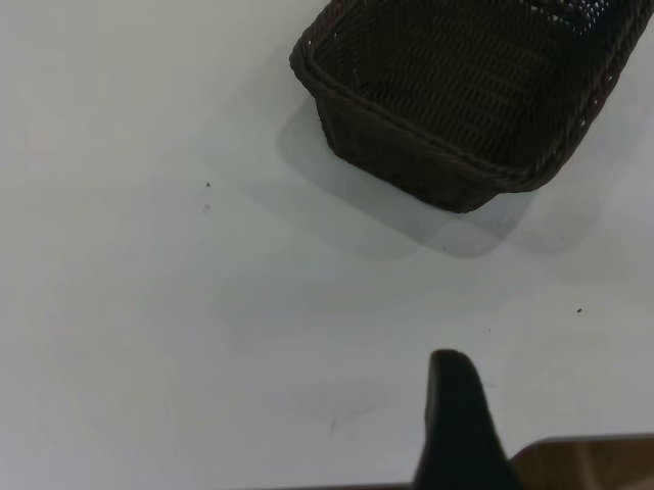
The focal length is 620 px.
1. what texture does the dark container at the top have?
woven, like wicker
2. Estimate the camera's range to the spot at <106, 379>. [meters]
0.424m, roughly.
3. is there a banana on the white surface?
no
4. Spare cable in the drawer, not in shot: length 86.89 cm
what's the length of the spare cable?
86.89 cm
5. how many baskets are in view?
one
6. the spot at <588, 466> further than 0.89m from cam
no
